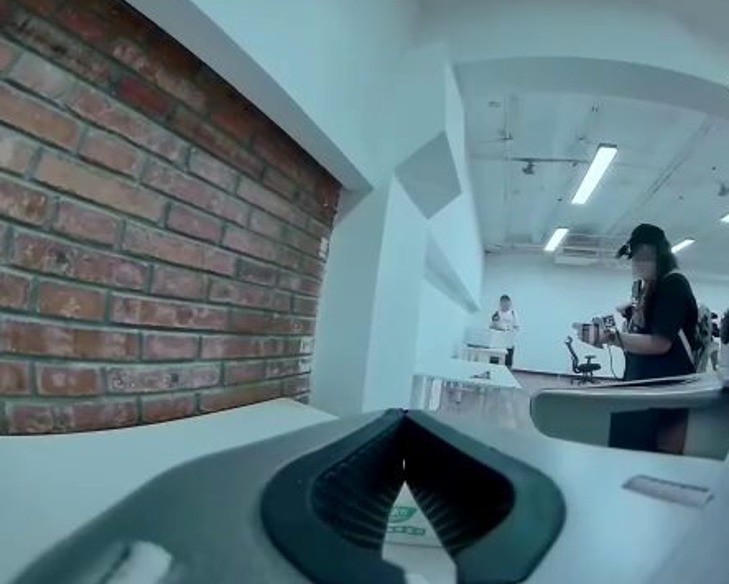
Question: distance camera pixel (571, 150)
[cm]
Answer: It's 191.4 cm away.

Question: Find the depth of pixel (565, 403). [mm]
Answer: The depth is 93 mm.

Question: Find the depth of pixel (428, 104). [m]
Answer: Somewhere near 0.684 m.

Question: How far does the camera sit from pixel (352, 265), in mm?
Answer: That's 736 mm.

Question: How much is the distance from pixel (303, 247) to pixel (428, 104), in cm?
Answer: Estimated: 61.8 cm.

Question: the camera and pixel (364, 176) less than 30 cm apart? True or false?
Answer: False.

